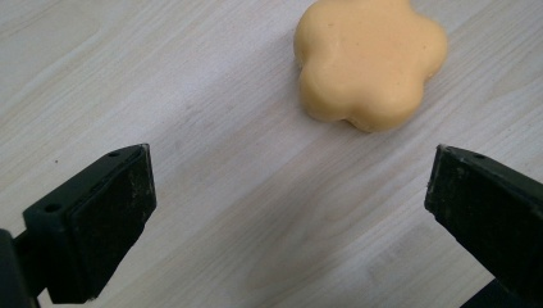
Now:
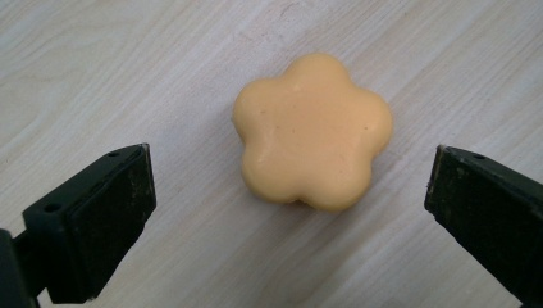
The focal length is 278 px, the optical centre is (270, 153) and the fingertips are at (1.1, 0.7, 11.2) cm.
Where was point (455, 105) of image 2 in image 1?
[497, 54]
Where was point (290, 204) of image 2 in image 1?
[338, 125]
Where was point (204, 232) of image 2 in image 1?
[250, 149]
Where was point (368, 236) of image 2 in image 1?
[404, 167]
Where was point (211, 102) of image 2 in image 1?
[267, 31]
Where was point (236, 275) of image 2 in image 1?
[278, 190]
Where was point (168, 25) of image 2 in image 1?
out of view
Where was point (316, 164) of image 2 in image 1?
[376, 75]
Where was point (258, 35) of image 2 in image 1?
out of view
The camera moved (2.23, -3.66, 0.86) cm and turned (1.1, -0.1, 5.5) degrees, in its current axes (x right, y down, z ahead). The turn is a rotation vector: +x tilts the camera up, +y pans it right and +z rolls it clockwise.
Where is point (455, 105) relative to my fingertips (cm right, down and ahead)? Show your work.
Same point in image 1: (497, 54)
Lens distortion: small
Corrected for the turn = (497, 54) rotated by (-1.1, 0.1, -5.5) degrees = (486, 39)
Disparity in y = 39 - 105 = -66 px
Pixels from centre = 39 - 153 = -114 px
Depth = (focal length * move down - pixels from centre * move ahead) / disparity = (278 * (-3.66) - (-114) * 0.86) / (-66) = (-1017.48 - (-98.04)) / (-66) = -919.44 / (-66) = 13.9 cm
Right of the camera = (x - centre x) * depth / focal length = (455 - 270) * 13.9 / 278 = 9.2 cm
Down from the camera = (y - centre y) * depth / focal length = (105 - 153) * 13.9 / 278 = -2.4 cm
Offset = (right, down, depth) - fingertips = (9.2, -2.4, 13.9) - (1.1, 0.7, 11.2) = (8.1, -3.1, 2.7) cm
Between the fingers? no
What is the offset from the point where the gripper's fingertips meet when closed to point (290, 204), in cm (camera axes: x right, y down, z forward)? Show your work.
Same point in image 1: (338, 125)
Lens distortion: small
Corrected for the turn = (338, 125) rotated by (-1.1, 0.1, -5.5) degrees = (336, 124)
Disparity in y = 124 - 204 = -80 px
Pixels from centre = 124 - 153 = -29 px
Depth = (focal length * move down - pixels from centre * move ahead) / disparity = (278 * (-3.66) - (-29) * 0.86) / (-80) = (-1017.48 - (-24.94)) / (-80) = -992.54 / (-80) = 12.4 cm
Right of the camera = (x - centre x) * depth / focal length = (290 - 270) * 12.4 / 278 = 0.9 cm
Down from the camera = (y - centre y) * depth / focal length = (204 - 153) * 12.4 / 278 = 2.3 cm
Offset = (right, down, depth) - fingertips = (0.9, 2.3, 12.4) - (1.1, 0.7, 11.2) = (-0.2, 1.6, 1.2) cm
Between the fingers? no
